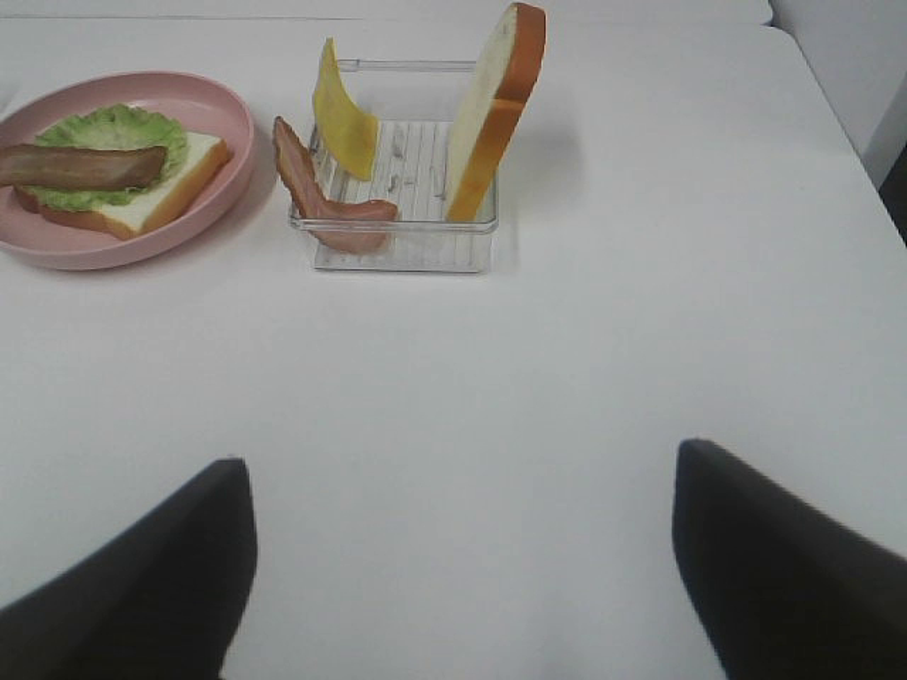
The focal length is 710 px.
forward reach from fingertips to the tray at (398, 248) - 13.7 inches
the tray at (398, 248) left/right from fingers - 1.1 inches to the left
